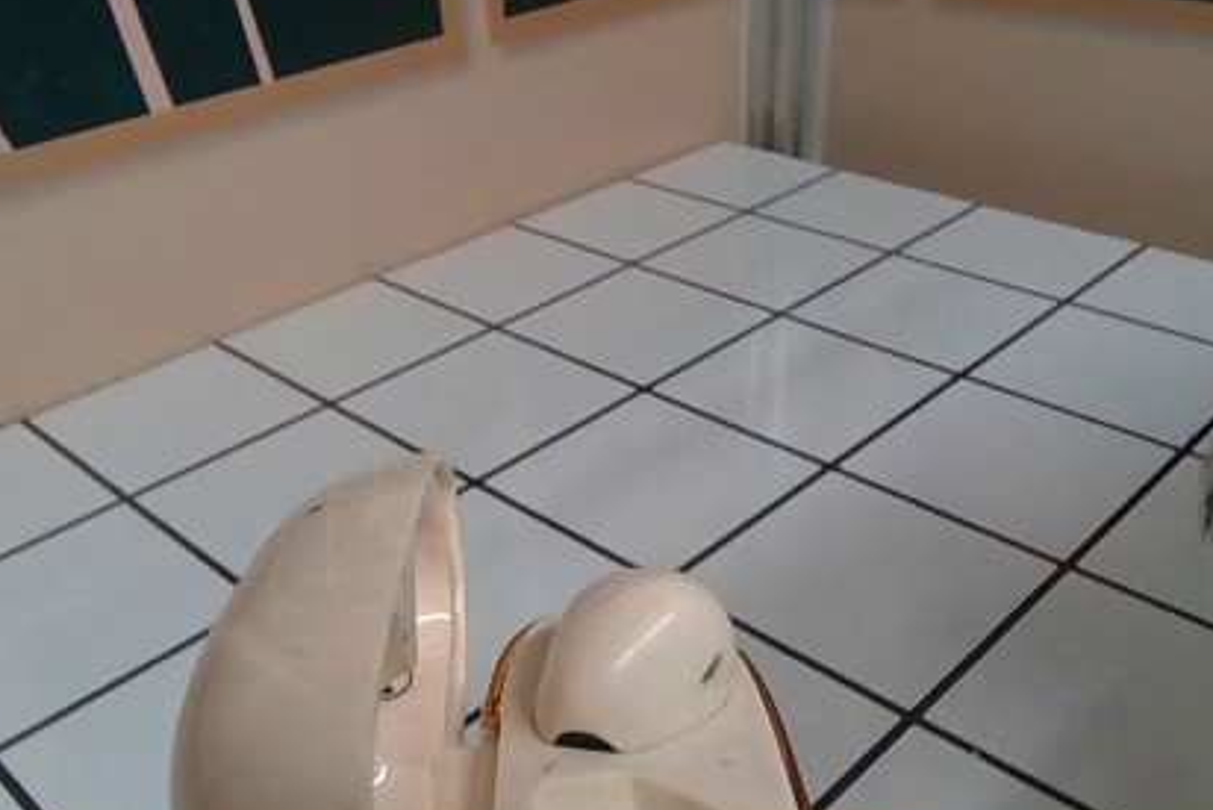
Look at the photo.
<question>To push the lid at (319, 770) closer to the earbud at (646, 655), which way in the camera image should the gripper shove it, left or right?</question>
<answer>Right.</answer>
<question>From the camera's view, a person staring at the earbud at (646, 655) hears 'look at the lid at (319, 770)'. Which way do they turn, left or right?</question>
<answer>Left.</answer>
